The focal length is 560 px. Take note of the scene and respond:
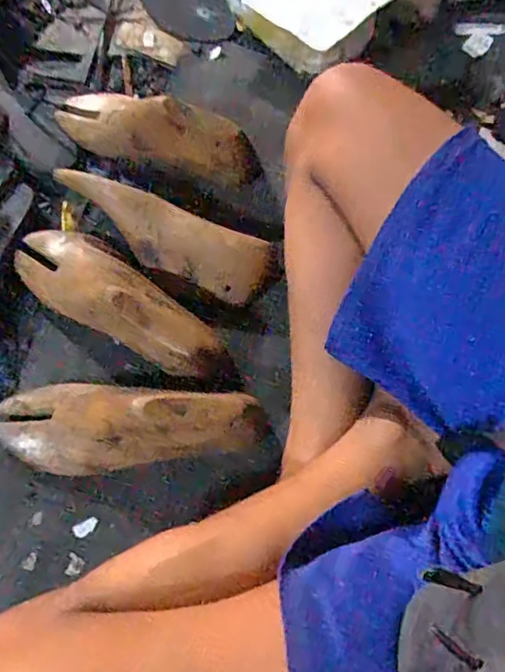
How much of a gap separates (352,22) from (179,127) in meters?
0.203

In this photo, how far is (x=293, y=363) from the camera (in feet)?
1.656

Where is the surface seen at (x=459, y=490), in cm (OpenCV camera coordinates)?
(13.7, 10.3, 37.4)

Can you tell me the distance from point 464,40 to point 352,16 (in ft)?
0.619

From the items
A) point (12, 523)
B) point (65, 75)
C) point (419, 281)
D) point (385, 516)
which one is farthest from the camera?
point (65, 75)

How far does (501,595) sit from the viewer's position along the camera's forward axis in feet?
0.900

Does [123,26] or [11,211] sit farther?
[123,26]

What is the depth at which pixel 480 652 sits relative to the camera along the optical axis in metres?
0.270

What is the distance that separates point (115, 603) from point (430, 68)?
2.186 feet

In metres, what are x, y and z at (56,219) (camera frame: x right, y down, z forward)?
(-0.206, -0.122, 0.586)

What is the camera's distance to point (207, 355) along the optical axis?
0.490 m

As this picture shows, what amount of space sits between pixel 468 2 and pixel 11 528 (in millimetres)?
745

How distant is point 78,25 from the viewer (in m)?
0.669

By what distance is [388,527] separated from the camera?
381 millimetres

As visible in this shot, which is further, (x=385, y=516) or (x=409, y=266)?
(x=409, y=266)

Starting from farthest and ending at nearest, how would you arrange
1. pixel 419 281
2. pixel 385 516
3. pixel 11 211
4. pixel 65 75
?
pixel 65 75 → pixel 11 211 → pixel 419 281 → pixel 385 516

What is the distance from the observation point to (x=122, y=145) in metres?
0.616

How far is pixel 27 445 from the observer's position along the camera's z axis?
50.7cm

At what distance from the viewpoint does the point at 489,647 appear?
0.266 metres

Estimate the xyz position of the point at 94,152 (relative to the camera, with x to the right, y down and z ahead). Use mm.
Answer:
(-175, -204, 619)

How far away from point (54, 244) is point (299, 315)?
259mm

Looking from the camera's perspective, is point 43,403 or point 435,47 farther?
point 435,47

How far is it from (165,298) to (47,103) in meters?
0.284
